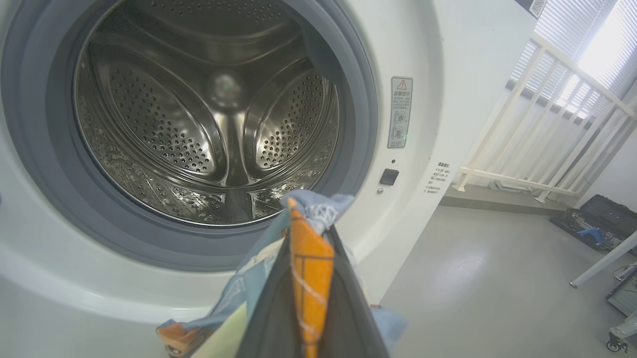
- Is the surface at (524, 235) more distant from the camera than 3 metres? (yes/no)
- No
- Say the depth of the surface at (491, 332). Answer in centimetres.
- Approximately 71.5 centimetres
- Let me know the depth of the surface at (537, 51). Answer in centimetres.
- Approximately 119.6 centimetres
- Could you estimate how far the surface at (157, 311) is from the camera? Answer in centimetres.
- Approximately 30.1 centimetres
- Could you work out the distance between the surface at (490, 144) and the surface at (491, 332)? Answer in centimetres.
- Approximately 112.5 centimetres
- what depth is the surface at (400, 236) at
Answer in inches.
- Approximately 14.1 inches
